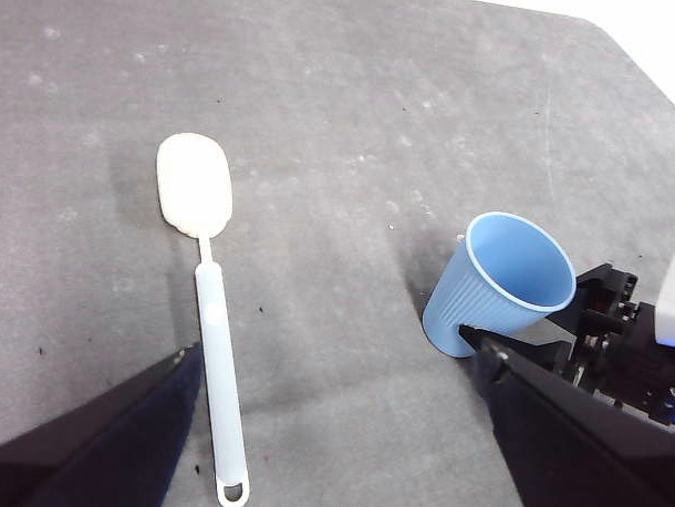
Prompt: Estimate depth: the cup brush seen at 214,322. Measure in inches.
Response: 13.7 in

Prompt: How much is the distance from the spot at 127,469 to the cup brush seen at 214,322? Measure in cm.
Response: 25.7 cm

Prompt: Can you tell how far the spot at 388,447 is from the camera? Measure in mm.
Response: 355 mm

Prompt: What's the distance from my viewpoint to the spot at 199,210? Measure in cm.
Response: 37.5 cm

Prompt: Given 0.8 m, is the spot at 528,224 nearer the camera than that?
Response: Yes

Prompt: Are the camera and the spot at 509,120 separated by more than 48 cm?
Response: Yes

